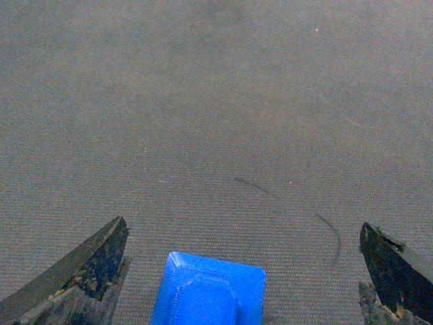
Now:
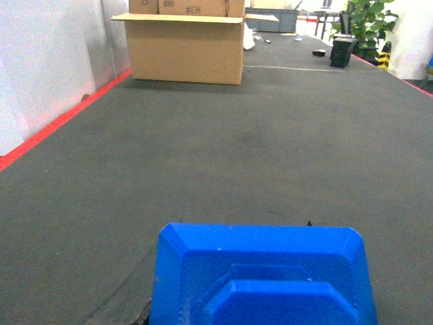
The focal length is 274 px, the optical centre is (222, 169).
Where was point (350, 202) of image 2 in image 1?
[399, 154]
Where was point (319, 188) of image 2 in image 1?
[337, 120]
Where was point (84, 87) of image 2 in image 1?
out of view
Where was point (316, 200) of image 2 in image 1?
[329, 149]
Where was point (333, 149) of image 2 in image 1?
[366, 29]
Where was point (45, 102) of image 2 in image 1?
out of view
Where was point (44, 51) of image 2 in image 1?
out of view
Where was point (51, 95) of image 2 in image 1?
out of view
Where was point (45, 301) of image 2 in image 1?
out of view
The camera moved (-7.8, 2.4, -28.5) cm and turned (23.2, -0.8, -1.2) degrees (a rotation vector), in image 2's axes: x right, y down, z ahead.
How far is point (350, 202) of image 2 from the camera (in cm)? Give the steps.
Match in image 1: (399, 154)
Lens distortion: small
Without the rotation = (399, 154) rotated by (-23.2, 0.8, 1.2) degrees = (416, 274)
Disparity in y = 274 − 202 = 72 px
Pixels from centre = 274 − 169 = 105 px
Depth = (focal length × move down − pixels from centre × move ahead) / disparity = (274 × 2.4 − 105 × (-28.5)) / 72 = (657.6 − (-2992.5)) / 72 = 3650.1 / 72 = 50.7 cm
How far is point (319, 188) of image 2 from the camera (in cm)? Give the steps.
Match in image 1: (337, 120)
Lens distortion: small
Without the rotation = (337, 120) rotated by (-23.2, 0.8, 1.2) degrees = (343, 235)
Disparity in y = 235 − 188 = 47 px
Pixels from centre = 235 − 169 = 66 px
Depth = (focal length × move down − pixels from centre × move ahead) / disparity = (274 × 2.4 − 66 × (-28.5)) / 47 = (657.6 − (-1881)) / 47 = 2538.6 / 47 = 54.0 cm
